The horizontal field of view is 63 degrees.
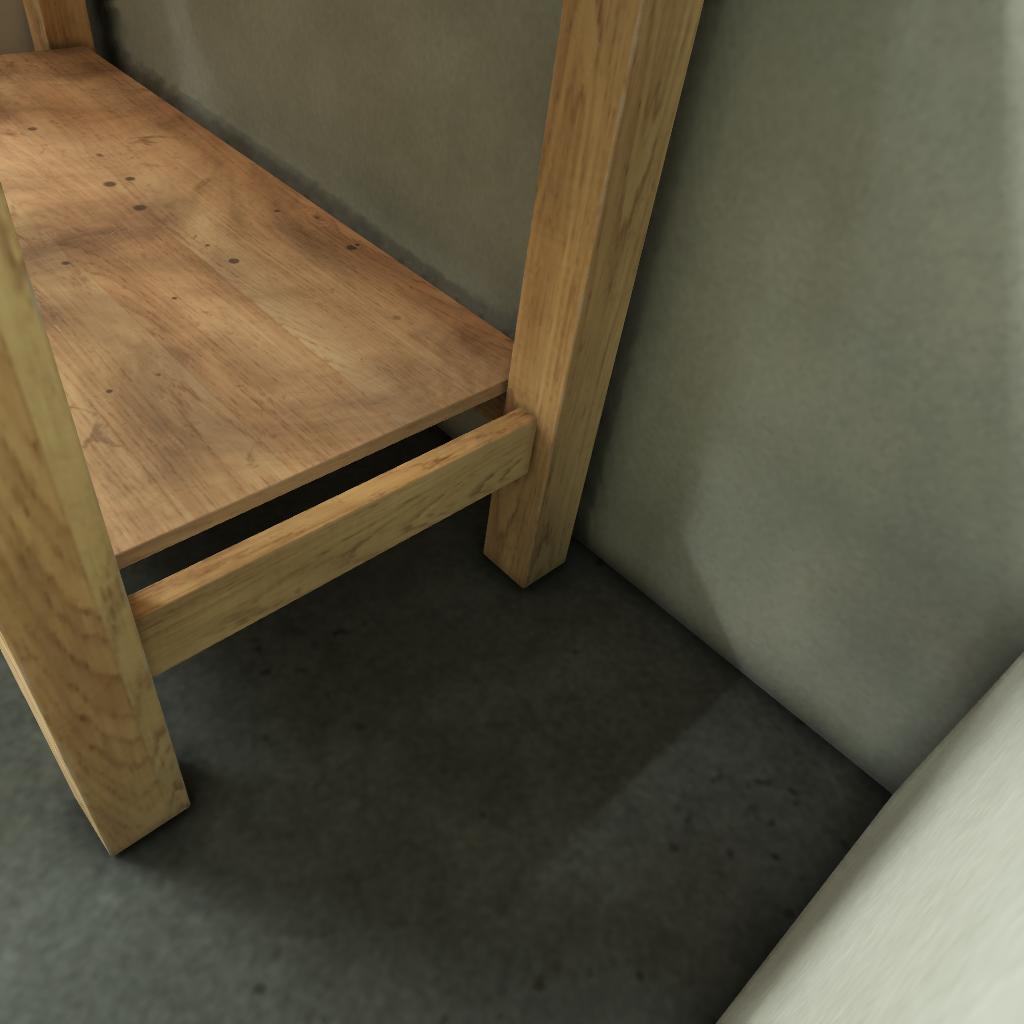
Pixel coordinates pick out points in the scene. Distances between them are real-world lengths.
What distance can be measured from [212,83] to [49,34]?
31.8 centimetres

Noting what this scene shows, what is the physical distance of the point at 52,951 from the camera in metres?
0.62

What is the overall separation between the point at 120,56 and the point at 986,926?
163.2 cm

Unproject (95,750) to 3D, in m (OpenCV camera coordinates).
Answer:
(-0.293, 0.168, 0.586)

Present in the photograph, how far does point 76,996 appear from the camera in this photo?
606 mm

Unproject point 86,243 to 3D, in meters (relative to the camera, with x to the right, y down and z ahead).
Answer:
(-0.454, -0.287, 0.887)

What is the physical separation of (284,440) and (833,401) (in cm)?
45.6

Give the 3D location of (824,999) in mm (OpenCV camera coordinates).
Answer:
(101, 157, 268)

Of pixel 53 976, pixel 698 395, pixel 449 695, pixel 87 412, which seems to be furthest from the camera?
pixel 449 695

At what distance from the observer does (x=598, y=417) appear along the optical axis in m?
0.82

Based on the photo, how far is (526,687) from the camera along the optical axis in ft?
2.78

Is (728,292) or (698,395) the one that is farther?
(698,395)

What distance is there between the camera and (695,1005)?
653mm

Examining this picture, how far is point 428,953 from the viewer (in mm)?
656

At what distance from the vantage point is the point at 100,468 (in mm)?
650

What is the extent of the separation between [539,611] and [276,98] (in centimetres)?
74.9

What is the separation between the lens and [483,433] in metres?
0.77

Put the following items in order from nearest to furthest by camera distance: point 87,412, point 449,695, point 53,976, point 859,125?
point 859,125 < point 53,976 < point 87,412 < point 449,695

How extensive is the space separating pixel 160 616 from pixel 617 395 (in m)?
0.49

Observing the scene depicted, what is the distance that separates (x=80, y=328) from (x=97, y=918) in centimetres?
51.1

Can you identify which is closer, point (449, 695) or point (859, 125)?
point (859, 125)

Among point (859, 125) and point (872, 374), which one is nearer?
point (859, 125)

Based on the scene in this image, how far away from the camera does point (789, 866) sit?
2.442 ft
